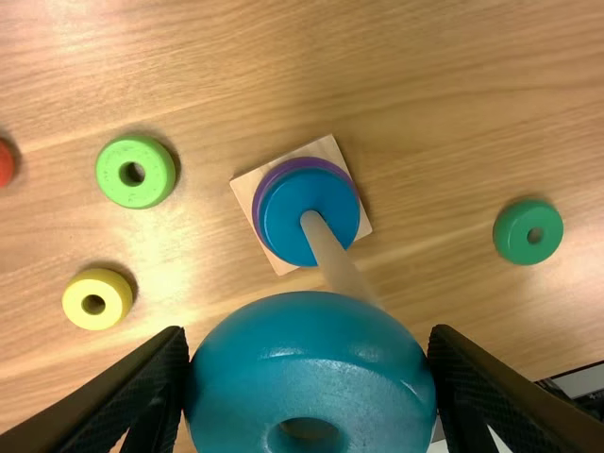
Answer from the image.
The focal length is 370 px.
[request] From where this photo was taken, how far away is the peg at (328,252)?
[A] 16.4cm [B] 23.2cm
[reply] A
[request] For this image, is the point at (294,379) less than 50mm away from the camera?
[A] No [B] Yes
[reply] A
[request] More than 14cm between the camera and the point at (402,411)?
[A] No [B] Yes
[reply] A
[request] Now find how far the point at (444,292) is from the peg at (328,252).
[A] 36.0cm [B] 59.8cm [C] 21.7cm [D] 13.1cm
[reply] C
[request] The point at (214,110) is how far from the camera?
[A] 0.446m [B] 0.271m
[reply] B
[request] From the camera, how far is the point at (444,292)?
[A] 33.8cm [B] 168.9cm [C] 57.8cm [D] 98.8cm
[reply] A
